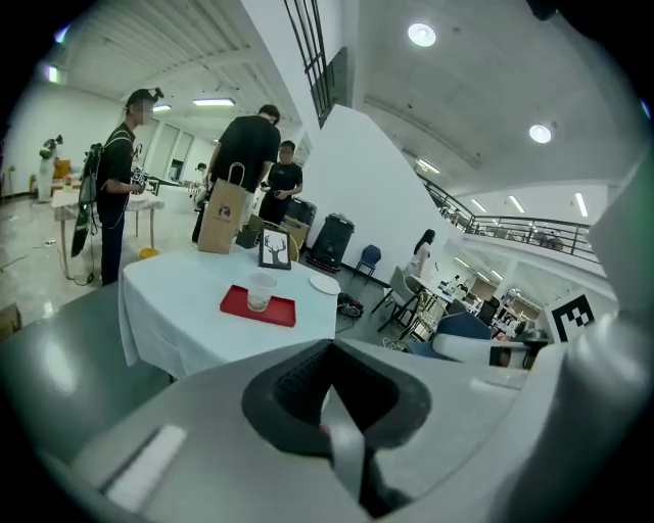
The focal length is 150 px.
Tell me the distance between the camera and the cup. Answer in a sentence.

The depth is 1.1 feet.

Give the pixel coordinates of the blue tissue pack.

I can't find the blue tissue pack in this picture.

How far is it from pixel x=401, y=181 over to pixel x=393, y=240? Tell me briefly.

Somewhere around 4.4 feet.

